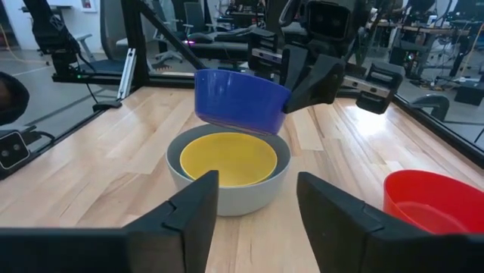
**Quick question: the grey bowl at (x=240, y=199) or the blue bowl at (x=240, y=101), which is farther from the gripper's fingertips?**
grey bowl

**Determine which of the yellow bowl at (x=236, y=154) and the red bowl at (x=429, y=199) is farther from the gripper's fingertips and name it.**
red bowl

